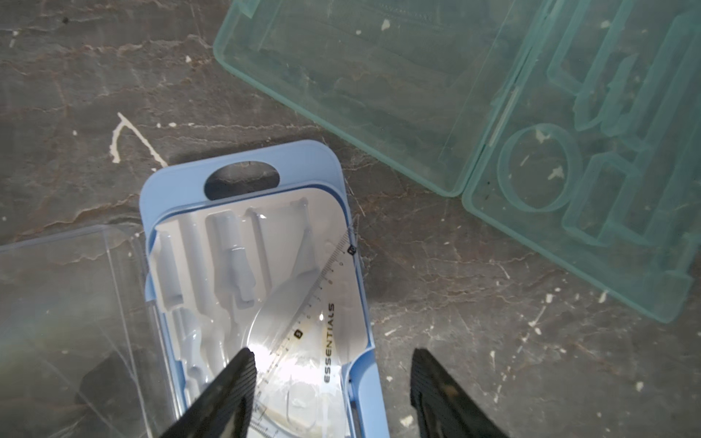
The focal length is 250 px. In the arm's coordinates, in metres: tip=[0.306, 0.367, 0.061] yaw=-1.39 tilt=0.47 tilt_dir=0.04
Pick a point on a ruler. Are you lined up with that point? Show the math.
Ruler: at (300, 368)
Spot straight below the gripper: (335, 328)
Gap right in the picture ~ -0.017 m
Gap up in the picture ~ -0.019 m
Picture right, in the arm's axes = (cos(yaw), sin(yaw)) = (cos(-1.39), sin(-1.39)) = (0.180, -0.984)
Picture up, in the arm's axes = (-sin(yaw), cos(yaw)) = (0.984, 0.180)
Move = gap right * picture right + gap up * picture up = -0.017 * (0.180, -0.984) + (-0.019) * (0.984, 0.180) = (-0.022, 0.013) m
Goal = tip + move = (0.306, 0.367) + (-0.022, 0.013) = (0.284, 0.380) m
Distance to move = sqrt((-0.022)**2 + 0.013**2) = 0.026 m
Lined up (within 0.02 m)? 0.026 >= 0.02, so no
